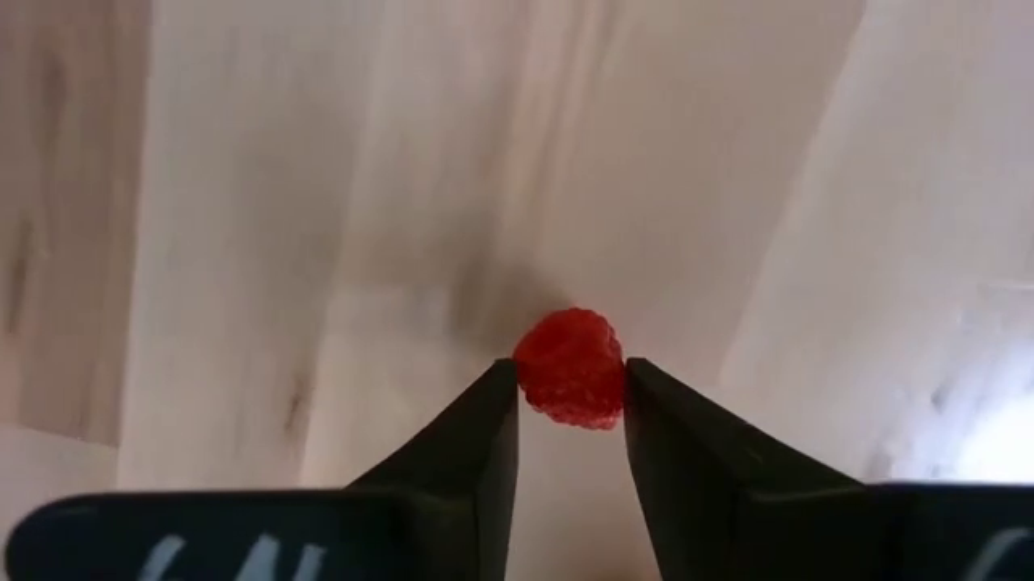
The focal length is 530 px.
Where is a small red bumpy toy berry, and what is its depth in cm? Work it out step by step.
Location: (569, 360)
Opposite edges: (568, 309), (568, 423)
Size in pixels = 423 - 309 = 114 px
Physical size: about 2.4 cm
Depth = focal length * physical size / size in pixels = 530 * 2.4 / 114 = 11.2 cm
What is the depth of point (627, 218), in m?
0.114
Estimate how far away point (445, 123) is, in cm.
10.9
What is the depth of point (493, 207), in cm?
11.4
